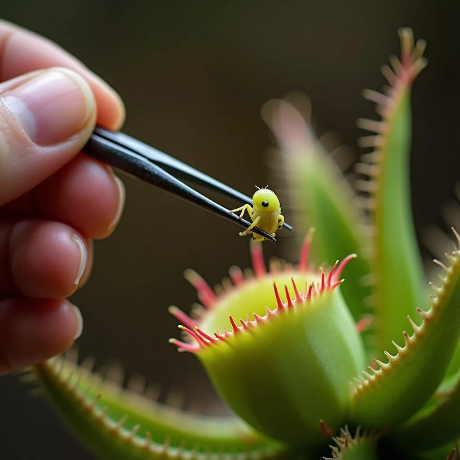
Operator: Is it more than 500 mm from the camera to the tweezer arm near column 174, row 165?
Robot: Nope
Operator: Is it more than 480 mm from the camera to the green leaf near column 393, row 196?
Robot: Nope
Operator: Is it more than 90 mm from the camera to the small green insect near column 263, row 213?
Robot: Yep
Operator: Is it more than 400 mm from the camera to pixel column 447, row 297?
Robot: Nope
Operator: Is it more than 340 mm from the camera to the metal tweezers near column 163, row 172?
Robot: Nope
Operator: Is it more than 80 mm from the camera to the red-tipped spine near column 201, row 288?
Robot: Yep
